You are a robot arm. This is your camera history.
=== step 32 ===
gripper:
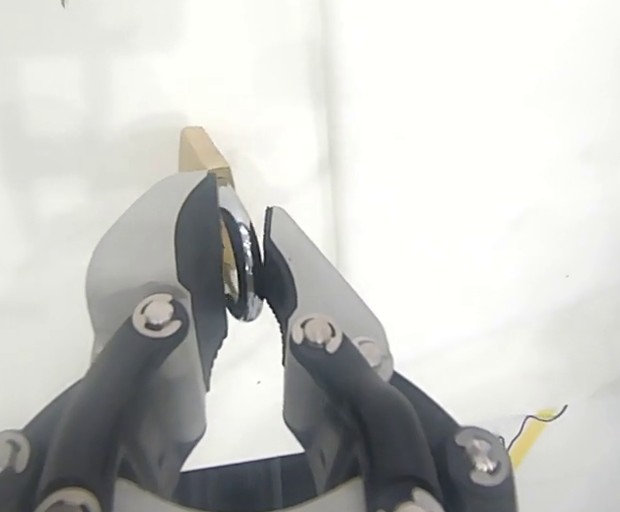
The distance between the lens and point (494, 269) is 251 millimetres.
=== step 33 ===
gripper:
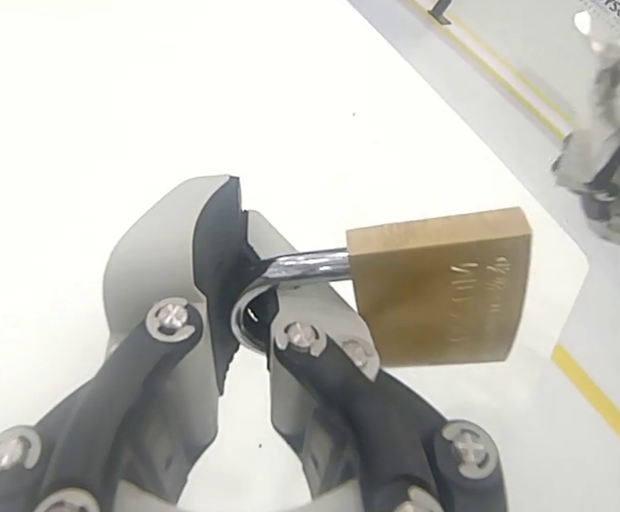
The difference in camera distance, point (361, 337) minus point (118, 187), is -218 millimetres.
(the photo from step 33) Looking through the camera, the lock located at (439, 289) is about 112 millimetres away.
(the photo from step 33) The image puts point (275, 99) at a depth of 472 millimetres.
